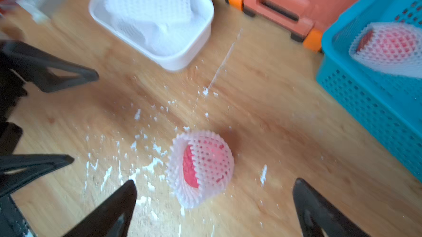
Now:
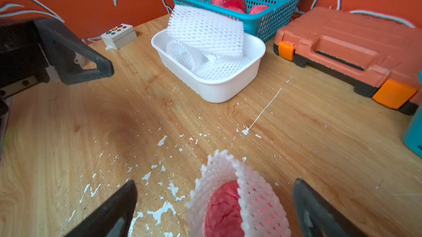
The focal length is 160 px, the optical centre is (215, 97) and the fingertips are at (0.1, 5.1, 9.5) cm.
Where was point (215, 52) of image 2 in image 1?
[164, 21]
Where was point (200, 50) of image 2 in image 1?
[148, 22]
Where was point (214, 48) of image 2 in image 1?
[162, 19]
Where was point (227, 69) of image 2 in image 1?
[181, 36]
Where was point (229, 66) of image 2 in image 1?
[183, 32]
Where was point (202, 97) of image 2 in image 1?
[163, 66]
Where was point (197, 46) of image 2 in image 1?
[145, 19]
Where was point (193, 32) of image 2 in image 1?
[136, 4]
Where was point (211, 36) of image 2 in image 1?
[156, 7]
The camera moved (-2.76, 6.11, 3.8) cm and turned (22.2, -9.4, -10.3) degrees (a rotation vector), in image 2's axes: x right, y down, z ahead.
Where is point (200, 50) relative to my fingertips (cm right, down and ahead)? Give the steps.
In image 1: (148, 22)
Lens distortion: small
Corrected for the turn = (148, 22) rotated by (-22.2, 9.4, 10.3) degrees = (189, 84)
Disparity in y = 84 - 50 = 34 px
Pixels from centre = 84 - 97 = -13 px
Depth = (focal length * move down - pixels from centre * move ahead) / disparity = (160 * 6.11 - (-13) * 3.8) / 34 = (977.6 - (-49.4)) / 34 = 1027 / 34 = 30.2 cm
Right of the camera ≈ -2.8 cm
Down from the camera ≈ -8.3 cm
Offset = (right, down, depth) - fingertips = (-2.8, -8.3, 30.2) - (0.1, 5.1, 9.5) = (-2.9, -13.4, 20.7) cm
Between the fingers? no
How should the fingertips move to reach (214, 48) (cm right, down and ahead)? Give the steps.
In image 1: (162, 19)
Lens distortion: small
Corrected for the turn = (162, 19) rotated by (-22.2, 9.4, 10.3) degrees = (201, 83)
Disparity in y = 83 - 48 = 35 px
Pixels from centre = 83 - 97 = -14 px
Depth = (focal length * move down - pixels from centre * move ahead) / disparity = (160 * 6.11 - (-14) * 3.8) / 35 = (977.6 - (-53.2)) / 35 = 1030.8 / 35 = 29.5 cm
Right of the camera ≈ -0.3 cm
Down from the camera ≈ -8.3 cm
Offset = (right, down, depth) - fingertips = (-0.3, -8.3, 29.5) - (0.1, 5.1, 9.5) = (-0.4, -13.4, 20.0) cm
Between the fingers? no
